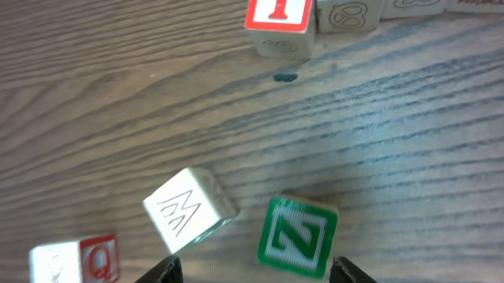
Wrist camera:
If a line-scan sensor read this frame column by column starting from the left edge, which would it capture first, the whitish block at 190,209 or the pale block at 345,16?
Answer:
the whitish block
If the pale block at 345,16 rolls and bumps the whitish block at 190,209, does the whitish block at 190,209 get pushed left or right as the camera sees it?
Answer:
left
